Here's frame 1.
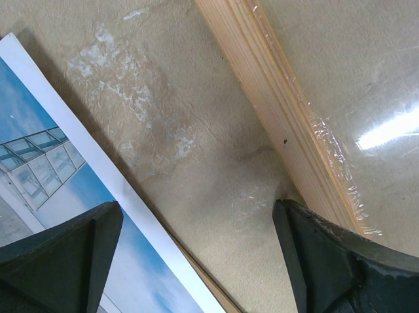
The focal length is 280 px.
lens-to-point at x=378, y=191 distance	5.4 inches
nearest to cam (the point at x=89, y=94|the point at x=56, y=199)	the point at x=89, y=94
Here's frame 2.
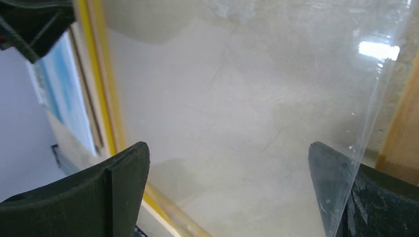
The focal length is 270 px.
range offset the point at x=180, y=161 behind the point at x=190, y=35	3.1 inches
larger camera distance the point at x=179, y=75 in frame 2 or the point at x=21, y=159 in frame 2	the point at x=21, y=159 in frame 2
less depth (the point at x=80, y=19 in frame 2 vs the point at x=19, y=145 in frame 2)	the point at x=80, y=19 in frame 2
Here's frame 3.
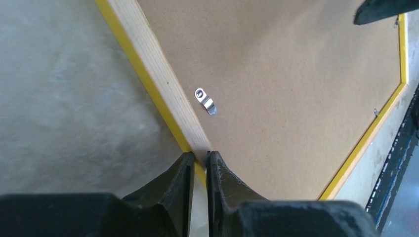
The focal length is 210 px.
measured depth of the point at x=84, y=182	4.8 inches
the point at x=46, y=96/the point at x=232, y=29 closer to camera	the point at x=46, y=96
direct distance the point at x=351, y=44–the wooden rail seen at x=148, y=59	10.9 inches
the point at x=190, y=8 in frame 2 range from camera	7.8 inches
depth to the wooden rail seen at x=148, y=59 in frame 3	4.7 inches
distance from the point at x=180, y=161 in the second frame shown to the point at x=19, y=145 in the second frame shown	24.3 inches
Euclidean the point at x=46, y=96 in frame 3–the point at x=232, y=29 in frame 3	5.1 inches
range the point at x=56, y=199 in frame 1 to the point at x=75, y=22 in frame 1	4.0 inches
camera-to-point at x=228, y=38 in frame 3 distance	6.4 inches
